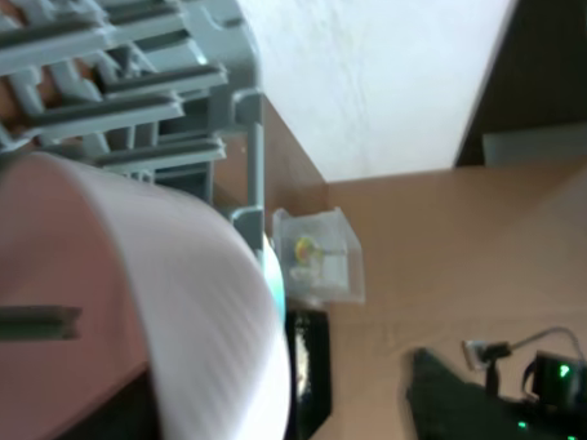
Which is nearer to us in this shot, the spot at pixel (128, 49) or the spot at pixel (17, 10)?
The spot at pixel (17, 10) is the nearer one.
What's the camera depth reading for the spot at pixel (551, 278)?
That's 1.051 m.
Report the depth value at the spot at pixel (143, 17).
Close to 0.286 m.
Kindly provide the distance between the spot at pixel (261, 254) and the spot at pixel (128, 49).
approx 0.176 m
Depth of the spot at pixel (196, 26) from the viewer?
About 0.297 m from the camera.
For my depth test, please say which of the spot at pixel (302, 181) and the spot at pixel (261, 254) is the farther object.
I'd go with the spot at pixel (302, 181).
